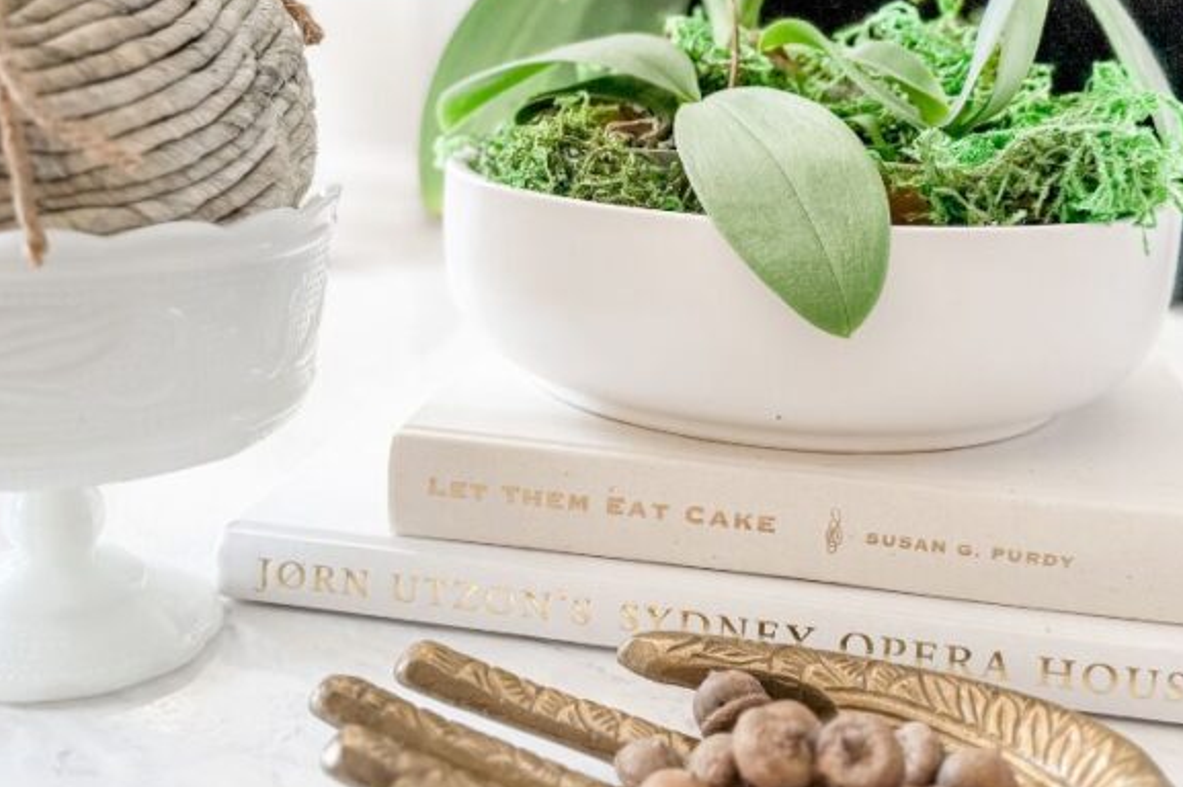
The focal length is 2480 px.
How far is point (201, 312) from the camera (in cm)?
58.8
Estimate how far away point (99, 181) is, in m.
0.566
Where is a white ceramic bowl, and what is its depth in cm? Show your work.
Pixel: (769, 359)
Opposite edges: (460, 302), (1153, 345)
Size in the image = sqrt((1153 - 460)**2 + (345 - 302)**2) = 694 px
Actual size ~ 18.3 cm
Depth = focal length * actual size / size in the image = 2480 * 18.3 / 694 = 65.4 cm
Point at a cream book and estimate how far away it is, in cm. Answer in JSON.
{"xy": [923, 632], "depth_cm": 63.4}
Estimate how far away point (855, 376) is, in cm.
64.6
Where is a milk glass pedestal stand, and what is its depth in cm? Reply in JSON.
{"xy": [31, 410], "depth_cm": 57.8}
